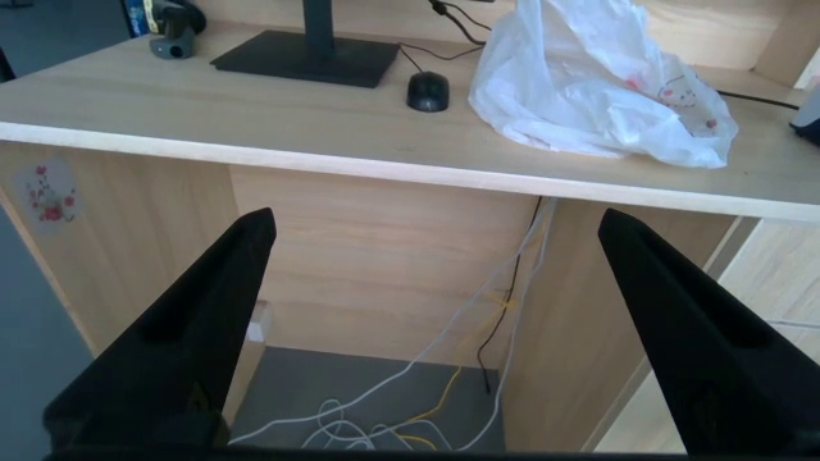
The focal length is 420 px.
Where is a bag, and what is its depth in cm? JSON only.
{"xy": [579, 90], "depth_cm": 38.9}
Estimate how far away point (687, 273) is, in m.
0.098
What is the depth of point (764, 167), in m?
0.431
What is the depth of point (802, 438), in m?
0.061
